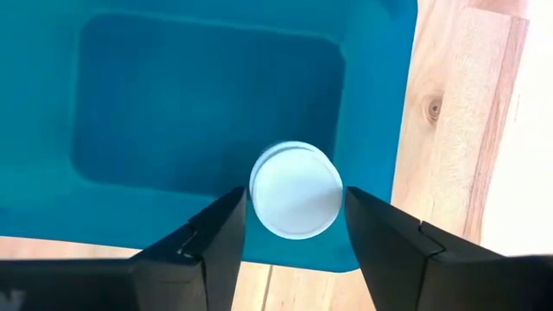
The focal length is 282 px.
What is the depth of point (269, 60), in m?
0.17
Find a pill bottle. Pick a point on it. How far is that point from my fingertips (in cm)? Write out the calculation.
Where the fingertips would meet: pixel (302, 201), depth: about 10.9 cm
Pill bottle: pixel (295, 190), depth: about 10.3 cm
Ahead = object depth - fingertip depth = 10.3 - 10.9 = -0.6 cm
Right of the fingertips: about -0.3 cm
Down from the fingertips: about -0.5 cm
Total distance = sqrt(ahead^2 + right^2 + down^2) = sqrt((-0.6)^2 + (-0.3)^2 + (-0.5)^2) = 0.8 cm
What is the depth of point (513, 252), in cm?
18.7
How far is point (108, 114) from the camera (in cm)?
17.5
